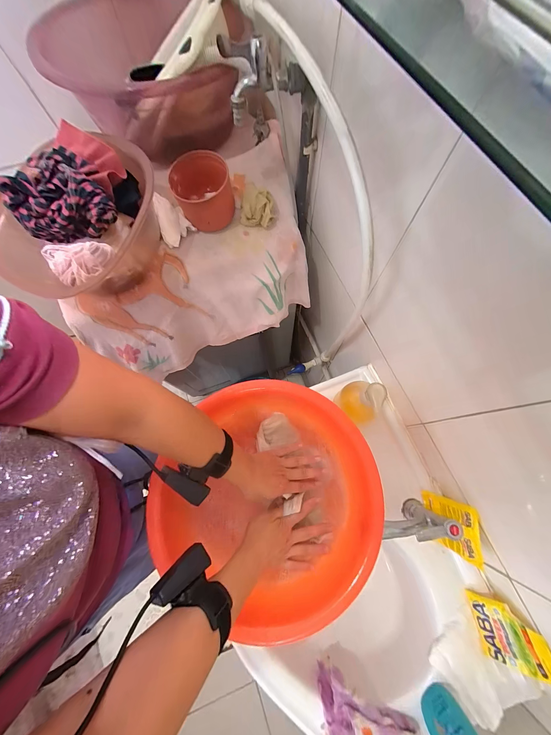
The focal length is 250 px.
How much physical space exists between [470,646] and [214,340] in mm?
737

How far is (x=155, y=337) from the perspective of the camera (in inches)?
22.27

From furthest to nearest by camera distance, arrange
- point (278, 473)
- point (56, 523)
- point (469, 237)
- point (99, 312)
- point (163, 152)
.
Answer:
point (163, 152) → point (99, 312) → point (278, 473) → point (469, 237) → point (56, 523)

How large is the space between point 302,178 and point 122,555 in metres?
0.76

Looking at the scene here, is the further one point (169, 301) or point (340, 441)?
point (169, 301)

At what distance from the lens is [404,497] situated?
19.71 inches

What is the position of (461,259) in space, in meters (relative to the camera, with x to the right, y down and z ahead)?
(0.234, -0.136, 0.314)

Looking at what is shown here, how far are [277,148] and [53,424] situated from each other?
611 mm

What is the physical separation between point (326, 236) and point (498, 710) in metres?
0.90

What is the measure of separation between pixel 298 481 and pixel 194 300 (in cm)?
41.6

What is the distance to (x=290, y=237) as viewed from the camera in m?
0.50

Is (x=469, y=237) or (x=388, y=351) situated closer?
(x=469, y=237)

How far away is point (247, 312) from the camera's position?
0.56m

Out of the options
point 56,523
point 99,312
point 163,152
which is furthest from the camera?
point 163,152

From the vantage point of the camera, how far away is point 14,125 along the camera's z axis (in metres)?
0.67

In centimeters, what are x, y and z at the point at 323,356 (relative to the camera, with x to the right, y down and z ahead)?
(15.4, -3.5, 79.7)

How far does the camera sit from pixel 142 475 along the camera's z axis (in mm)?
453

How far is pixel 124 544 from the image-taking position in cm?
36.6

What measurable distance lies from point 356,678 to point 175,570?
0.43 m

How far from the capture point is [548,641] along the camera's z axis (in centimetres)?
36.3

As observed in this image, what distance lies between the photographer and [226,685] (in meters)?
0.95

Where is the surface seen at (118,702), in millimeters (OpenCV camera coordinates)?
(-132, 281, 209)

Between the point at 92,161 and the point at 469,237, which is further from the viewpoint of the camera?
the point at 92,161
